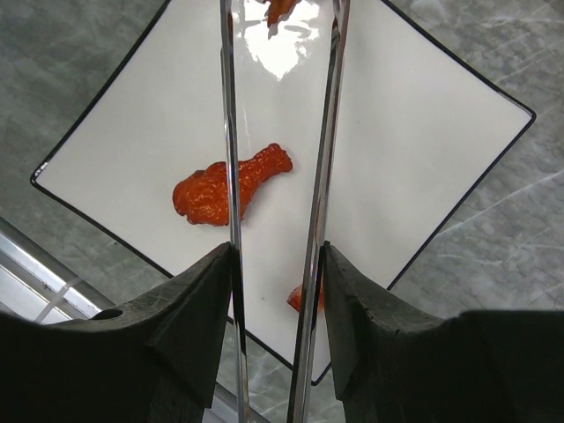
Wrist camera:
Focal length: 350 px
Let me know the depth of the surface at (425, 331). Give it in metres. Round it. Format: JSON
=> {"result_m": 0.04}
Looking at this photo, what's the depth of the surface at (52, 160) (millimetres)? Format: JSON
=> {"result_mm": 201}
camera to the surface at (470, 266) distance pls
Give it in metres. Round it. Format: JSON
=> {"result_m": 0.24}
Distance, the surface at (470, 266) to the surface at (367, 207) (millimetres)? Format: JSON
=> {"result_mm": 89}
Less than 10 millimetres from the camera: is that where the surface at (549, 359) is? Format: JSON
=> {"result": false}
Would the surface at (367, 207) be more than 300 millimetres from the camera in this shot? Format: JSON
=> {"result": false}
